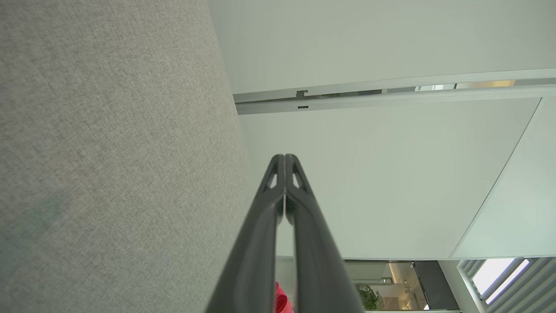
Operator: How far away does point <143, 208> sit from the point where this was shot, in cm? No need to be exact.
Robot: 17 cm
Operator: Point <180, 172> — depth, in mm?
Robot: 222 mm
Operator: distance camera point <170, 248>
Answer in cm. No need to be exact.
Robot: 20 cm
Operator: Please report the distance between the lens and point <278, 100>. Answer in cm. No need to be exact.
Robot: 71 cm
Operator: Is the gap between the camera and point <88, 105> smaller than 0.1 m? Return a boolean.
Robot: false
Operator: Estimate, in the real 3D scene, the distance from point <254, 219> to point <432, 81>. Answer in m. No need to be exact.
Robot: 0.74 m
